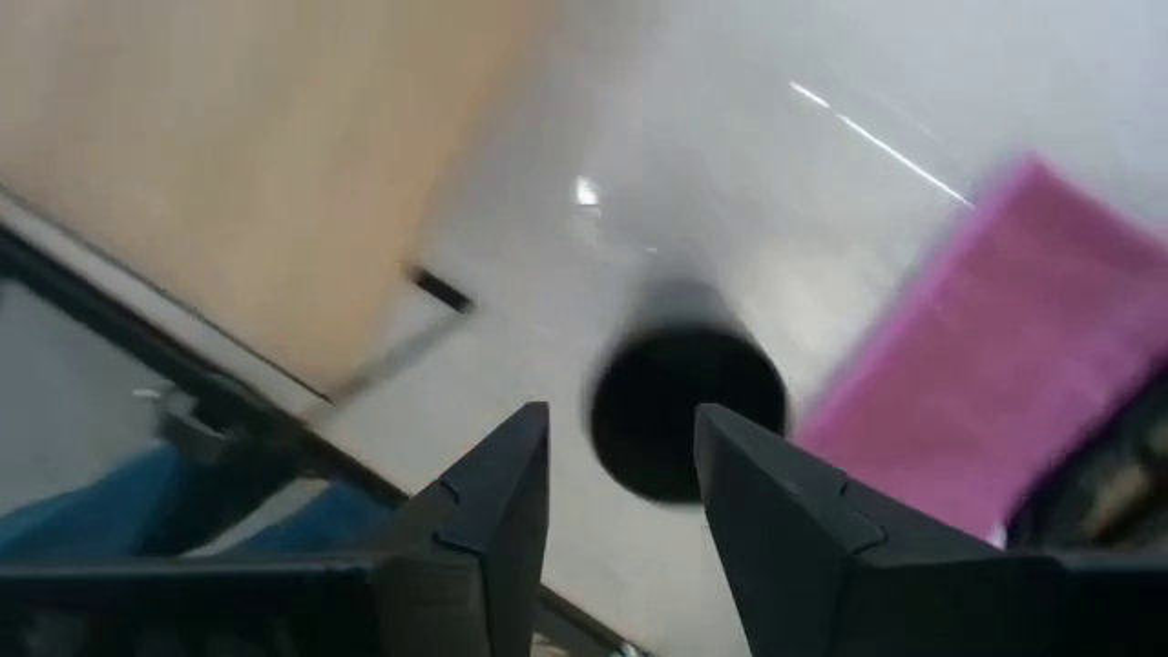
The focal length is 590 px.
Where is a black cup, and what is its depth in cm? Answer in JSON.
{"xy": [687, 362], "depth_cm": 22.0}
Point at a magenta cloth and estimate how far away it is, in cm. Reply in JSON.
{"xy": [1008, 356], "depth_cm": 31.1}
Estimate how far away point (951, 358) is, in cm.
31.6
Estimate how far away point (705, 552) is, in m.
0.374
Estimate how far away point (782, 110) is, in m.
0.304
